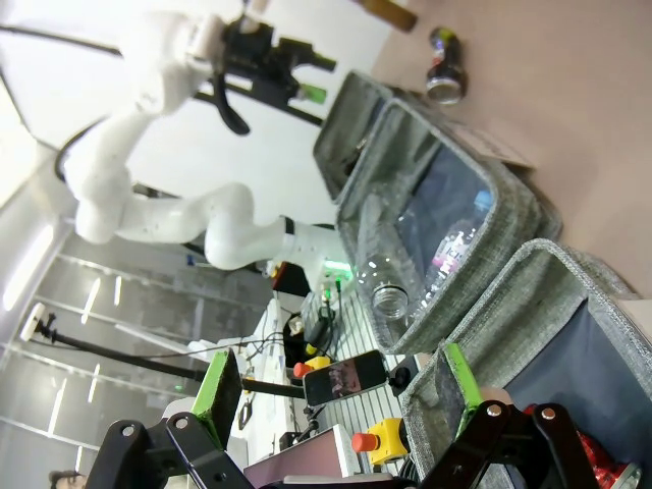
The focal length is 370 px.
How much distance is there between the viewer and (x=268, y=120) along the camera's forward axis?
138.3 centimetres

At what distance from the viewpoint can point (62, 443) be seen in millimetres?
2026

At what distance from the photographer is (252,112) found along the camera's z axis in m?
1.353

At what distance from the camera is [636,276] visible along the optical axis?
229 mm

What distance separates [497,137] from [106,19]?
4.481 ft

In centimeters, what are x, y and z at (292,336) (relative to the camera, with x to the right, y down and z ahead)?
(-11.1, 27.7, 119.5)

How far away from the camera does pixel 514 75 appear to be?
41.0cm

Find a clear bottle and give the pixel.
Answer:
(449, 251)

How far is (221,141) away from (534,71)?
1.321 meters

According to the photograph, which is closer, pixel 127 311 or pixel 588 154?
pixel 588 154

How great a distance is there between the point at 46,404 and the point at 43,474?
1.849 ft

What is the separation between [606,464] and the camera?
0.190m

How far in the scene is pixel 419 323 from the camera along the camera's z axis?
0.353m

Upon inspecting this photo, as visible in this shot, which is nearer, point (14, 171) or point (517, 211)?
point (517, 211)

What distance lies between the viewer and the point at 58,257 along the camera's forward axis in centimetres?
283.2

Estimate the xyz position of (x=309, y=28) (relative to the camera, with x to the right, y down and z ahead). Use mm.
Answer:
(-60, -756, 1096)

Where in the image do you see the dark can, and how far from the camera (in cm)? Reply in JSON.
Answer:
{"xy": [445, 76], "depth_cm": 51.0}

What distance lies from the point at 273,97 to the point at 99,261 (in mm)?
3321

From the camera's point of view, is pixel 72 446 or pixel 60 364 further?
pixel 60 364
